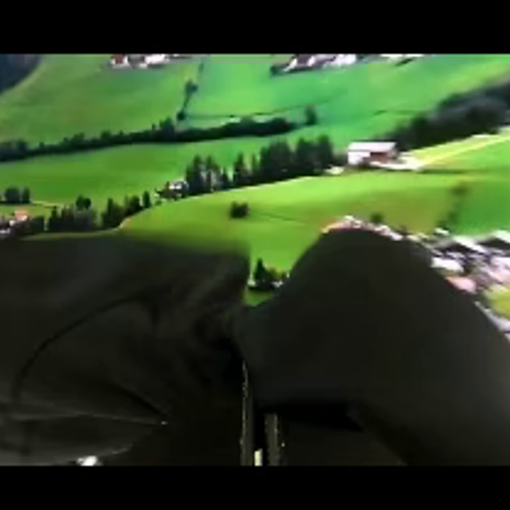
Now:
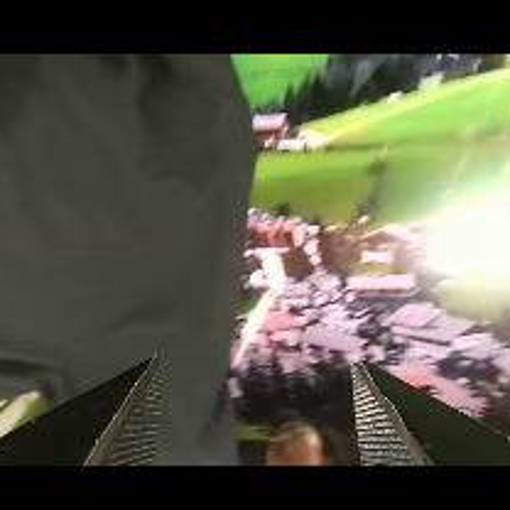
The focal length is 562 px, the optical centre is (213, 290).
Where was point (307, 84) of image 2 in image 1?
[418, 128]
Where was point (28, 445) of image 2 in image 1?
on the gripper
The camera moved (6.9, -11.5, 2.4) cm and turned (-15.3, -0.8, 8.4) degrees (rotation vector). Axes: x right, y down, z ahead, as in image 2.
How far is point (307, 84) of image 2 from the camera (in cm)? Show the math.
Match in image 1: (418, 128)
Lens distortion: small
With the camera's turn undone = (418, 128) rotated by (15.3, 0.8, -8.4) degrees = (414, -89)
Disparity in y = -89 - 84 = -173 px
Pixels from centre = -89 - 290 = -379 px
Depth = (focal length * move down - pixels from centre * move ahead) / disparity = (562 * (-11.5) - (-379) * 2.4) / (-173) = (-6463 - (-909.6)) / (-173) = -5553.4 / (-173) = 32.1 cm
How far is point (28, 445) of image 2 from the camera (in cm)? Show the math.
Match in image 1: it moves with the camera, so can't triangulate
Depth by eye: about 10.6 cm
